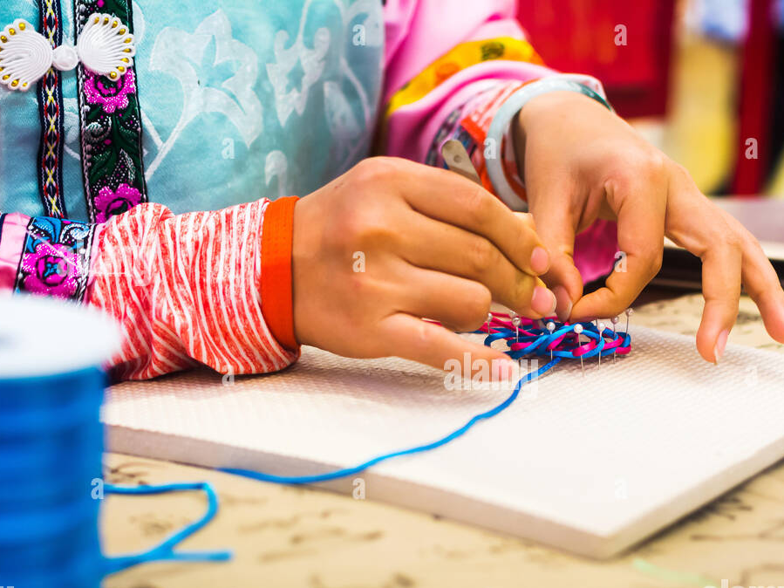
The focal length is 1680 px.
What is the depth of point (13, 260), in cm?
76.2
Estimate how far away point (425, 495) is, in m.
0.662
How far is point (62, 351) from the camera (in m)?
0.512
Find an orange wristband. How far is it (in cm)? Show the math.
Location: (278, 271)
Edge pixels: (276, 200), (282, 346)
Span in pixels = √((282 − 276)² + (346 − 200)²) = 146 px
True span ≈ 6.7 cm
Distance from the camera = focal length × true span ÷ span in pixels = 1680 × 6.7 ÷ 146 = 77.1 cm
